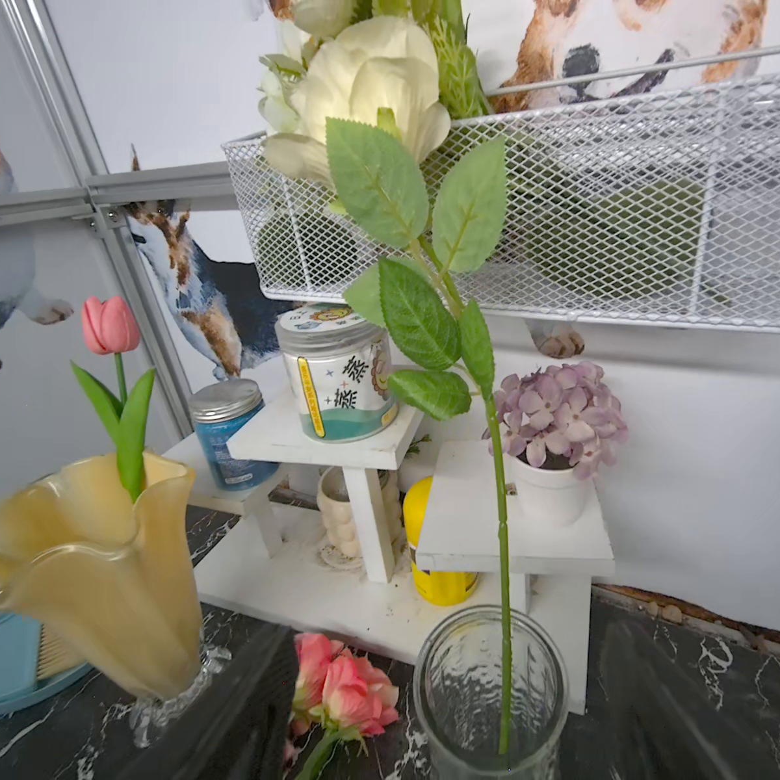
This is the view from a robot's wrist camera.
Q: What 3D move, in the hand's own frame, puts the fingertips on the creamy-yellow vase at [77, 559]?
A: 0.243 meters to the left; 0.126 meters down; 0.143 meters forward
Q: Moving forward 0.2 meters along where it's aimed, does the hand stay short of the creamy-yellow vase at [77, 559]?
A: No
